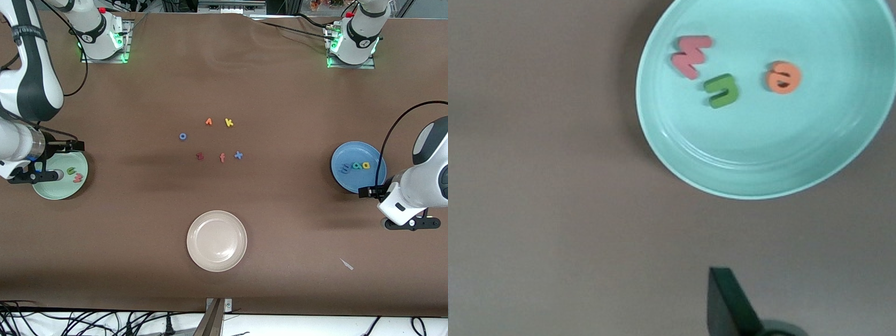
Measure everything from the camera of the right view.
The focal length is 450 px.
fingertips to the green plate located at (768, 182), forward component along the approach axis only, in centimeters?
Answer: 21.3 cm more.
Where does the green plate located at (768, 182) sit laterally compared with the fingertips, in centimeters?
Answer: Approximately 14.8 cm to the right.
